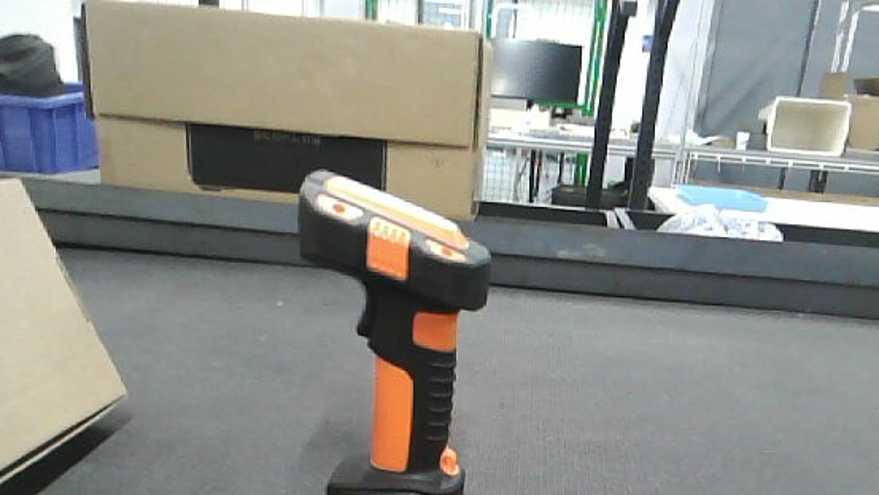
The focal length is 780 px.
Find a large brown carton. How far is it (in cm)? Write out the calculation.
Pixel: (282, 94)
Endpoints: (90, 89), (487, 127)
Size in pixels = √((487 − 90)² + (127 − 89)²) = 399 px
Physical size ≈ 47.9 cm
Distance from the camera = focal length × physical size ÷ size in pixels = 780 × 47.9 ÷ 399 = 93.6 cm
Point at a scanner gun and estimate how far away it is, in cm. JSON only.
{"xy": [399, 352], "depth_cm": 42.1}
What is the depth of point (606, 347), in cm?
77.1
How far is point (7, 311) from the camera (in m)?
0.443
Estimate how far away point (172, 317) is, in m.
0.753
